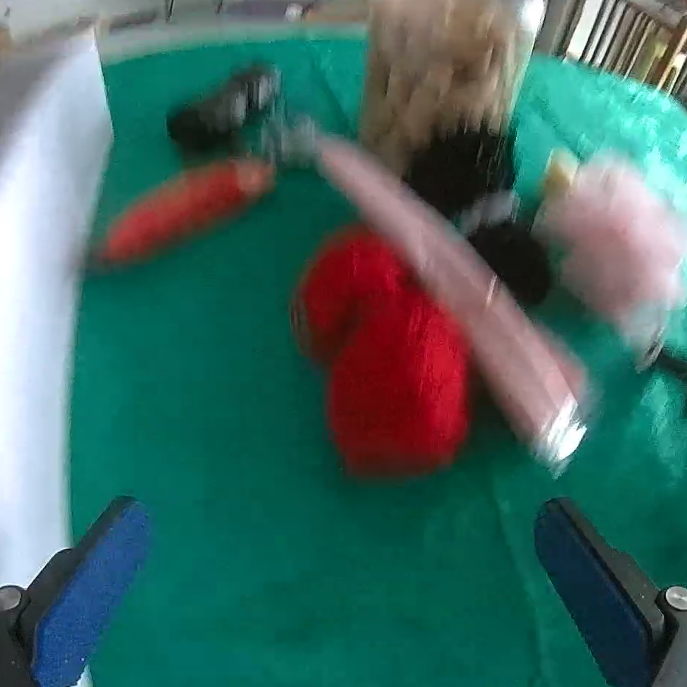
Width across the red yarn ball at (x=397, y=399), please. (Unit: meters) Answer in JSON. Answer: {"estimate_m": 0.058}
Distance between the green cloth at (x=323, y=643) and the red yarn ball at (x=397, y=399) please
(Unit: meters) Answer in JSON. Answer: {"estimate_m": 0.109}
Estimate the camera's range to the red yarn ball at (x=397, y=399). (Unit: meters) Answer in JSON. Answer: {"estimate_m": 0.168}
